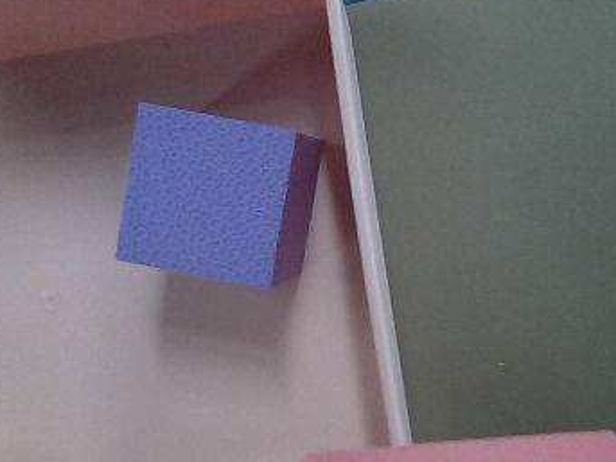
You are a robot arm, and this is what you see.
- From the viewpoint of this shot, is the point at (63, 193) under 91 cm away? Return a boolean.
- True
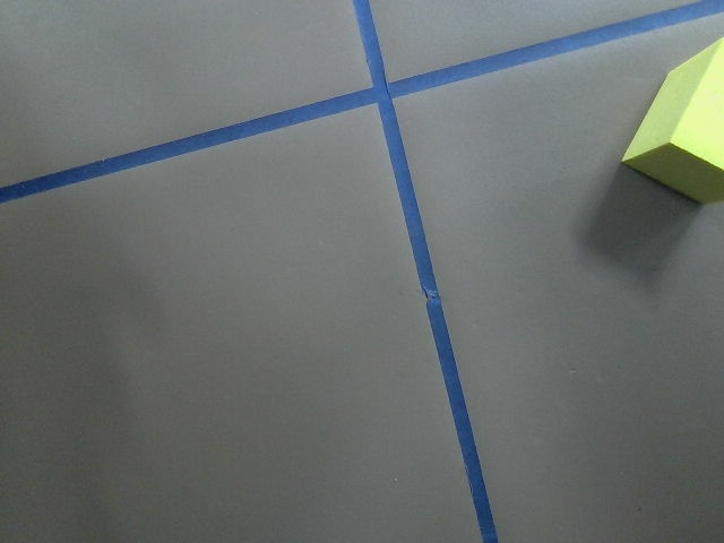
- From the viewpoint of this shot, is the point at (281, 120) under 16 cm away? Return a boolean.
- False
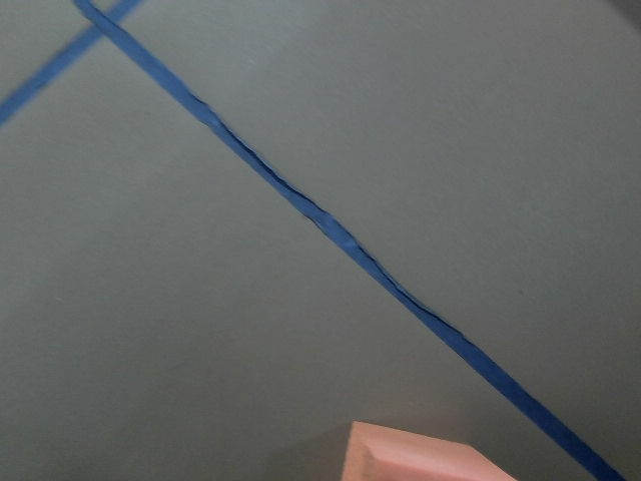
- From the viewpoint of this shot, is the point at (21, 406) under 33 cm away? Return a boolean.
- True
